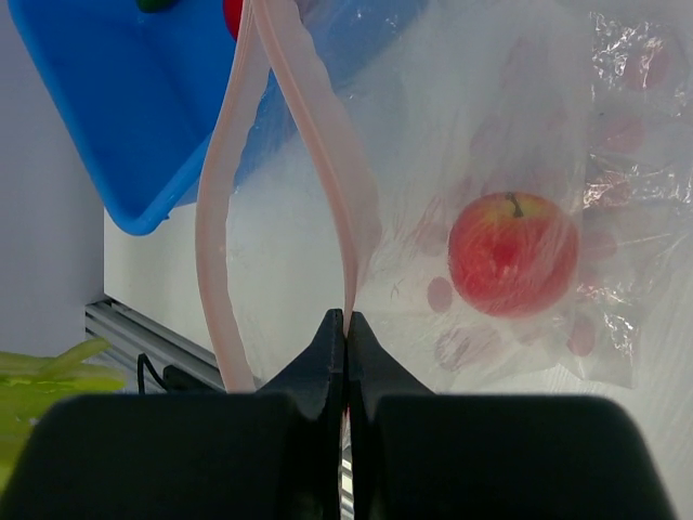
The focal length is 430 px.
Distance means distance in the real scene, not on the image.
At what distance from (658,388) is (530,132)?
21.3cm

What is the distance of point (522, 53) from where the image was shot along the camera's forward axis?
0.315 metres

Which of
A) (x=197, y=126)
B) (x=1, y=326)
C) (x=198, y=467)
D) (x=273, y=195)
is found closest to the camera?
(x=198, y=467)

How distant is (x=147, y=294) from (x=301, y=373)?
0.591 metres

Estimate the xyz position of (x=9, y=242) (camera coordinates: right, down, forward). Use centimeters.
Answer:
(-46.8, -3.1, 57.4)

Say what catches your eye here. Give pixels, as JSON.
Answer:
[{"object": "thin pink-red zipper strip", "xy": [223, 217]}]

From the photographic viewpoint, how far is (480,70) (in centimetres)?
33.4

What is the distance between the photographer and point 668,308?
29.8 cm

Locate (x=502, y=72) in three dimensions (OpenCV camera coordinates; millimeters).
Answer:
(117, -149, 325)

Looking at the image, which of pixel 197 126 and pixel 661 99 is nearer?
pixel 661 99

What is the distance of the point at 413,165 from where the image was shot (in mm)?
372

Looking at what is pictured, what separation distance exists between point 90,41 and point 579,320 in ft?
1.837

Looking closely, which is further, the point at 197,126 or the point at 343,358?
the point at 197,126

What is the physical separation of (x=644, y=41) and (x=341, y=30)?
0.238 meters

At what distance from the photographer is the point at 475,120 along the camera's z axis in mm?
340

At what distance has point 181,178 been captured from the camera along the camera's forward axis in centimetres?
34.5

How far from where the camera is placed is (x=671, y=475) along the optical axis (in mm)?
317

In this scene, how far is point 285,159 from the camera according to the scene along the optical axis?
442mm
